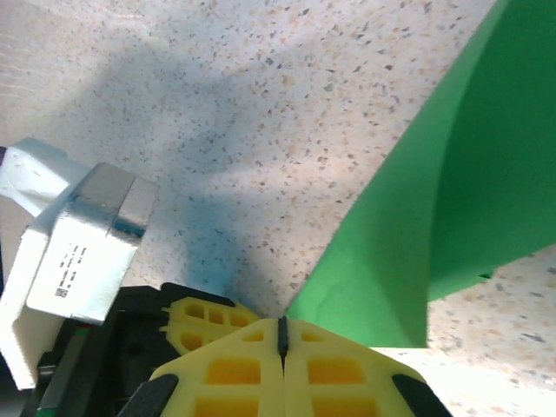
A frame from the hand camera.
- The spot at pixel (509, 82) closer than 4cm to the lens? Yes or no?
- no
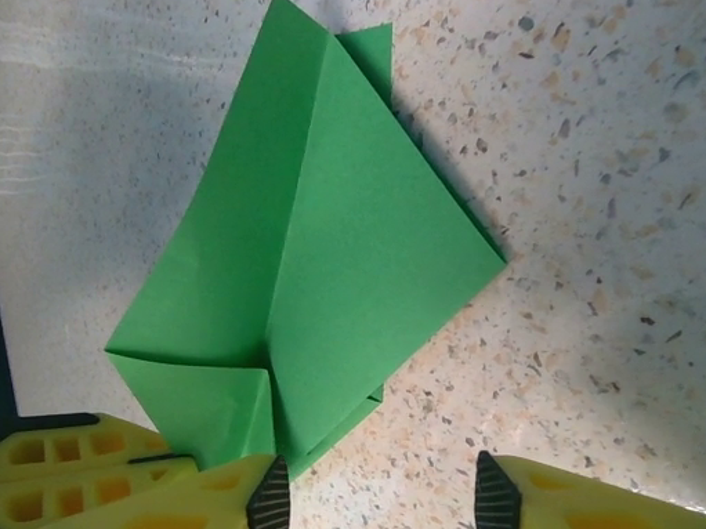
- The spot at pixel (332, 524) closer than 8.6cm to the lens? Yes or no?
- no
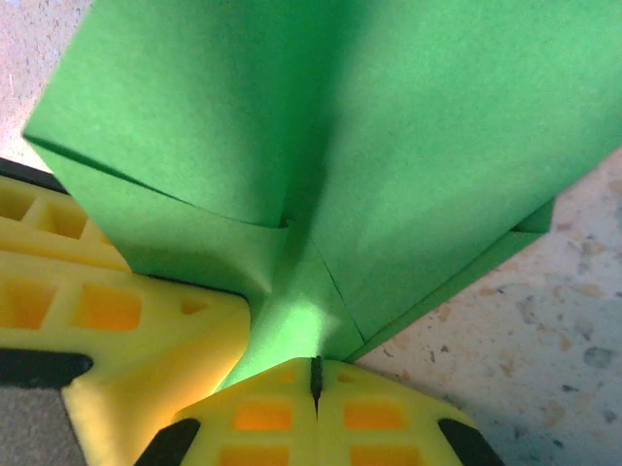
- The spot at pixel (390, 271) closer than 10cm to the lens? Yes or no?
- yes
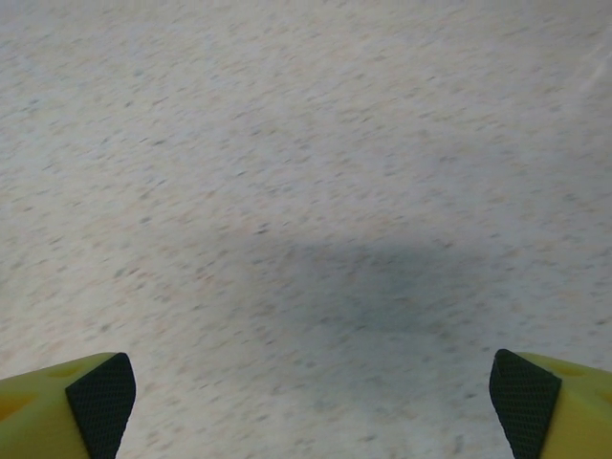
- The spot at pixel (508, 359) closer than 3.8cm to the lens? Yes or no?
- no
